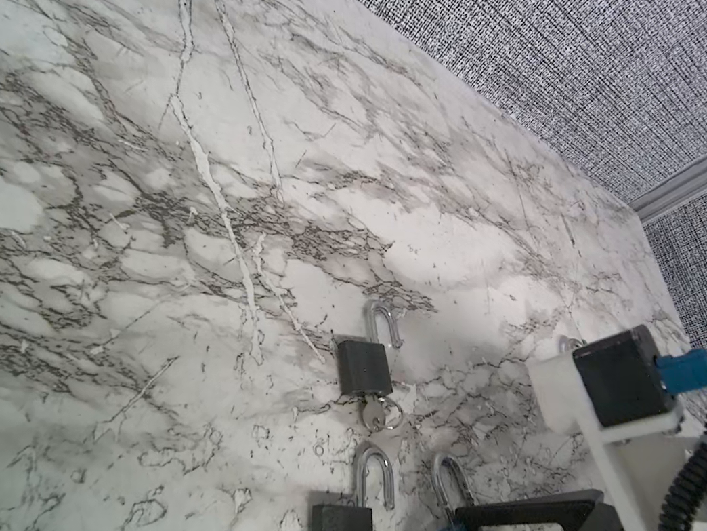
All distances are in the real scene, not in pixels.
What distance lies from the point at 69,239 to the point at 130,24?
0.479 ft

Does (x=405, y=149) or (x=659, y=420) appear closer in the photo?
(x=659, y=420)

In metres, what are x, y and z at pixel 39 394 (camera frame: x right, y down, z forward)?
(-0.118, 0.046, 0.170)

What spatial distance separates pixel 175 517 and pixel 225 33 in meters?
0.291

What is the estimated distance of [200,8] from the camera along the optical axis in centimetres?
32.8

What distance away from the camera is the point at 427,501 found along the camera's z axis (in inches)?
9.96

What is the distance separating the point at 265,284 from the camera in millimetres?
255

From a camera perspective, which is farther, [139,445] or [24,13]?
[24,13]

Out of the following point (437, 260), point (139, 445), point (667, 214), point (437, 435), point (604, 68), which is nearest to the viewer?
point (139, 445)

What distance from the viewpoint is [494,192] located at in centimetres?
48.4

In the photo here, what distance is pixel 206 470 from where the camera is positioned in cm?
19.1

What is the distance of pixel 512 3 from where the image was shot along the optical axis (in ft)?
1.791

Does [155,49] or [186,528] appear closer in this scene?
[186,528]

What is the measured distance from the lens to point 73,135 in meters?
0.227

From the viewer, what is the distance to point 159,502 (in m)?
0.176

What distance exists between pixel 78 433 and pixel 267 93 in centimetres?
23.9

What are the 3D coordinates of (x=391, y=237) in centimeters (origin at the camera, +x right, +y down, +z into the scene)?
(2.9, -1.8, 34.3)

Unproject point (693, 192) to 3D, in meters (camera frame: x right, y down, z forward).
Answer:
(0.580, -0.114, 0.781)

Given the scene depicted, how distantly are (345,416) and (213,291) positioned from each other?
0.310 feet

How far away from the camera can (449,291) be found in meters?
0.357

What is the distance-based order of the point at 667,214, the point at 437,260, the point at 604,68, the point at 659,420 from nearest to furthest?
the point at 659,420 < the point at 437,260 < the point at 604,68 < the point at 667,214

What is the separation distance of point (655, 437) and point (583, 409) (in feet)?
0.090

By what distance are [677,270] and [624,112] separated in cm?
28.3
